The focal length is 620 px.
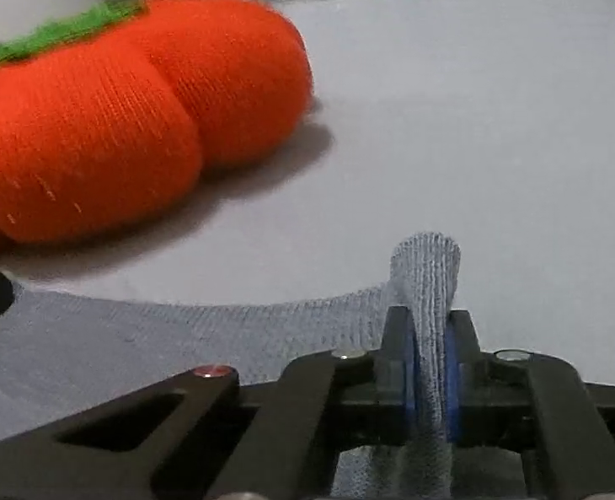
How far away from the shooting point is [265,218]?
0.340m

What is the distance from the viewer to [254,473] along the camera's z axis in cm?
6.8

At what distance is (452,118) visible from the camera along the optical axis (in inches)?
16.75

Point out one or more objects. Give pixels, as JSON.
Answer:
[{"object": "garment", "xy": [218, 326]}]

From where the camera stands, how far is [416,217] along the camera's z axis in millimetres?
307

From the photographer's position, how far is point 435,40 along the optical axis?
0.670m

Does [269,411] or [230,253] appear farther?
[230,253]

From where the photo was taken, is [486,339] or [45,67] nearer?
[486,339]

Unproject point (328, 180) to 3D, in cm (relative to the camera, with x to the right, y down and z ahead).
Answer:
(1.3, -4.1, 37.1)

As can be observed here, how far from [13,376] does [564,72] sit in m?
0.462

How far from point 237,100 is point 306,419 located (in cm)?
31.1

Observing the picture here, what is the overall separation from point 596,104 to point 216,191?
266mm

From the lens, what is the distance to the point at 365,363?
104mm

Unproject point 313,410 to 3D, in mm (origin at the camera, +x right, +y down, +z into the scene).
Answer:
(0, 22, 84)

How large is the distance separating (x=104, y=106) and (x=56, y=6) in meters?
2.267

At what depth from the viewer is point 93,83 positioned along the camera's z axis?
1.099ft

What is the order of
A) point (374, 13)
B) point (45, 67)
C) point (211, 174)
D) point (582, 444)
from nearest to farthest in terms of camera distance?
point (582, 444), point (45, 67), point (211, 174), point (374, 13)

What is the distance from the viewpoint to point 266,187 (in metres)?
0.379
